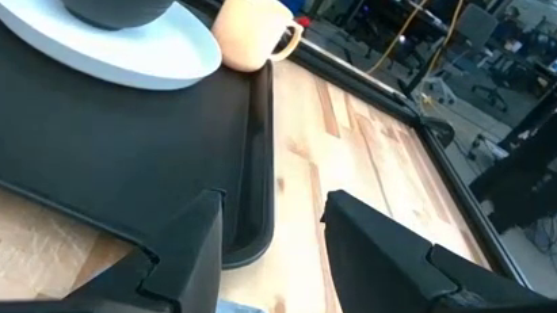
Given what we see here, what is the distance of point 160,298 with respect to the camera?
6.0cm

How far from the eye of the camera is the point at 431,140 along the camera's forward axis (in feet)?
2.491

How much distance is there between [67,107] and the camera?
1.101ft

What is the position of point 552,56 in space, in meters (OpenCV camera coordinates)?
(2.565, -0.948, 4.325)

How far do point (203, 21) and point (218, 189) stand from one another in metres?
0.398

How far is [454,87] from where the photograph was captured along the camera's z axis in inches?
178.02

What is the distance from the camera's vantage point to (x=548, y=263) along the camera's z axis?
3199 mm

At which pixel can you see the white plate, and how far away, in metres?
[103, 33], 0.438 metres

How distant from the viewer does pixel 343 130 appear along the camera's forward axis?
24.43 inches

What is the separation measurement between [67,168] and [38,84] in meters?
0.097

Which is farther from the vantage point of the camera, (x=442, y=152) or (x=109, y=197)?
(x=442, y=152)

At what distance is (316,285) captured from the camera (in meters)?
0.340

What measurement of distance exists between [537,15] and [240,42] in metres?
4.612

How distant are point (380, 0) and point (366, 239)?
421.3 cm

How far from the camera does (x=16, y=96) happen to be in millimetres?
313

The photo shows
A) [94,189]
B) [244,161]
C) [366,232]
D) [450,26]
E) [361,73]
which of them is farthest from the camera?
[450,26]

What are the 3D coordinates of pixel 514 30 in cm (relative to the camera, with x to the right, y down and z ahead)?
(222.2, -119.8, 431.7)

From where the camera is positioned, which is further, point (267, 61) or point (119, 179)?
point (267, 61)
